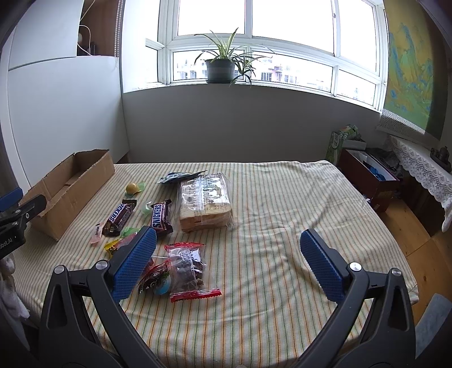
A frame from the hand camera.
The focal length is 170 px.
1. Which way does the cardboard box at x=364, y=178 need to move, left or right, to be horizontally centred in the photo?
left
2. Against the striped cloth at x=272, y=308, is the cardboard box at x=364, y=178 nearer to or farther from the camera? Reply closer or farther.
farther
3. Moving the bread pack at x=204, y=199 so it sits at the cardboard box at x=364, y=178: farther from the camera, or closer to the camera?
farther
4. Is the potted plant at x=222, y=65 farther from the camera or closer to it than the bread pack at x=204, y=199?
farther
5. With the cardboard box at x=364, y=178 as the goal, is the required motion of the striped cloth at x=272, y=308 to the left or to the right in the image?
right
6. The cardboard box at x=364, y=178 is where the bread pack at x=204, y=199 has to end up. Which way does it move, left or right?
right
